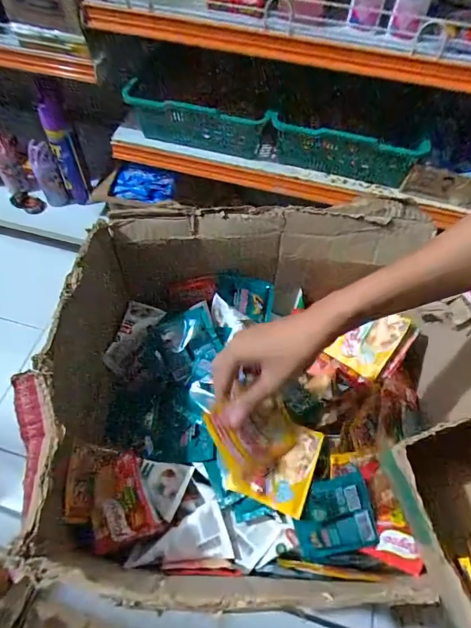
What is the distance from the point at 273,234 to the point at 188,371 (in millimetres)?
200

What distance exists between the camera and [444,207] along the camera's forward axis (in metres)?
0.800

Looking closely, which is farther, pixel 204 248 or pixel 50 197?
pixel 50 197

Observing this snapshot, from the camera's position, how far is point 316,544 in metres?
0.411

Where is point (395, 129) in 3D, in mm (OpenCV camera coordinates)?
(285, -328, 708)

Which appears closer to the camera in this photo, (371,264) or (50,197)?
(371,264)

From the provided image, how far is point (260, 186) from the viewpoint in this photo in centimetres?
86.2

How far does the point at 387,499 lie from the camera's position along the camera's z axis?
0.419 m

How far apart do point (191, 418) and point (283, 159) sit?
59.4 cm

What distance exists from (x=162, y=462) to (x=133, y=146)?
2.258 ft

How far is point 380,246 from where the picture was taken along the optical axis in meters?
0.487

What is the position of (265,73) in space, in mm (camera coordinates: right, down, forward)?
(52, -419, 695)

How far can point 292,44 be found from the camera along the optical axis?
63.6cm

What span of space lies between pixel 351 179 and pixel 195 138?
13.18 inches

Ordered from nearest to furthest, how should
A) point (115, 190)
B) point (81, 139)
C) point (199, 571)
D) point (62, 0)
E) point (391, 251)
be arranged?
point (199, 571) < point (391, 251) < point (62, 0) < point (81, 139) < point (115, 190)

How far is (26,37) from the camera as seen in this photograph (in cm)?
74.6

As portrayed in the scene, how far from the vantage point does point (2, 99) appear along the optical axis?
0.944 meters

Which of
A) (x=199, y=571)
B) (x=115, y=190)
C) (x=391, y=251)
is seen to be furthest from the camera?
(x=115, y=190)

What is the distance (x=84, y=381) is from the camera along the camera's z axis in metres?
0.507

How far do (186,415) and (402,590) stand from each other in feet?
0.907

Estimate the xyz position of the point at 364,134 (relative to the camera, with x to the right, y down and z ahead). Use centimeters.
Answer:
(23.3, -32.5, 72.4)

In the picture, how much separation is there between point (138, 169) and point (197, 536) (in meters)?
0.901
